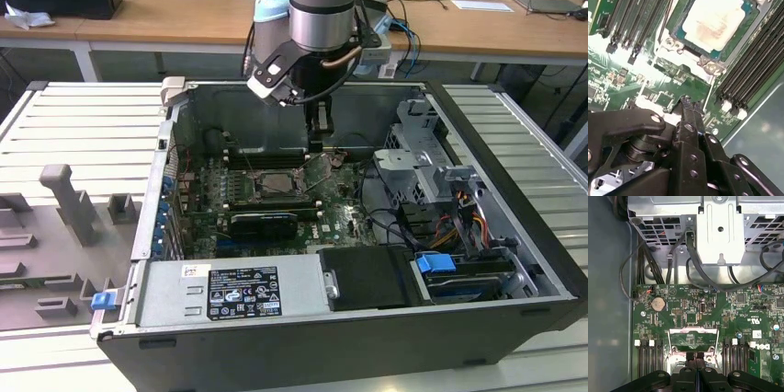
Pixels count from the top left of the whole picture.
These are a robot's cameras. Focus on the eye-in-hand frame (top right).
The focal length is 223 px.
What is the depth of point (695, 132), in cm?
12.4
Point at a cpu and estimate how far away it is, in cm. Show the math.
Position in the image: (717, 21)
Opposite edges: (693, 5), (735, 32)
Size in pixels = sqrt((735 - 693)^2 + (32 - 5)^2) = 50 px
Physical size ≈ 4.3 cm
Distance = focal length * physical size / size in pixels = 223 * 4.3 / 50 = 19.2 cm
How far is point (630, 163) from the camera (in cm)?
10.6
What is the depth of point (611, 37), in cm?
19.6
